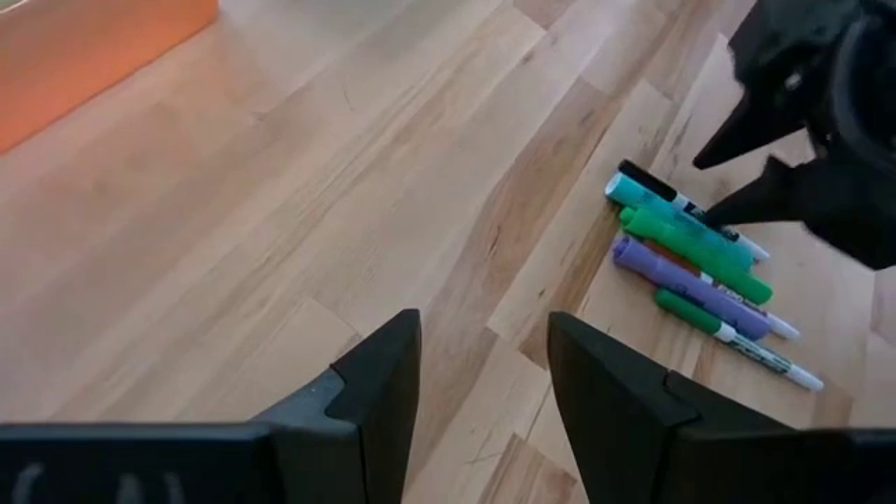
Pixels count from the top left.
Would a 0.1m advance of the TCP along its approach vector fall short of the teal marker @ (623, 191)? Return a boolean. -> true
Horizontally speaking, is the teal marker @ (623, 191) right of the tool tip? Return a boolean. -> true
